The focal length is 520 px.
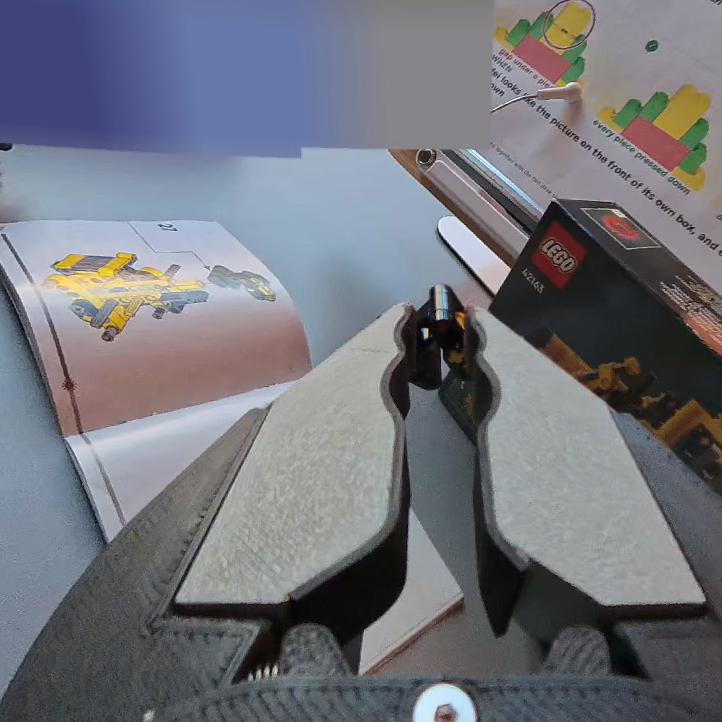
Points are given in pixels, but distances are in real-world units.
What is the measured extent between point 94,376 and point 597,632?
0.629 ft

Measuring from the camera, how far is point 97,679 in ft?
0.202

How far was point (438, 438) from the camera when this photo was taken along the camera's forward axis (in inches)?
10.07

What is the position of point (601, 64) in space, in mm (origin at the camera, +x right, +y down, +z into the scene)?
(138, -167, 275)

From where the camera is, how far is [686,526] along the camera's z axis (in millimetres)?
67

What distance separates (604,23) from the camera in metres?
0.276

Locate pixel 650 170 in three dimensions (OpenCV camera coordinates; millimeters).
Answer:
(158, -103, 259)

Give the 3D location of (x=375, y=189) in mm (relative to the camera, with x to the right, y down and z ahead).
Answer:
(17, -136, 416)

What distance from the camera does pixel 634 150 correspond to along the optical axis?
26.3cm

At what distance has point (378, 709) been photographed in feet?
0.166

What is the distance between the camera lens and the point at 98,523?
18.3 cm

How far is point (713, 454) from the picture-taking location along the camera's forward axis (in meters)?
0.156

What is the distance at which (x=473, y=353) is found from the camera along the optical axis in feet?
0.401
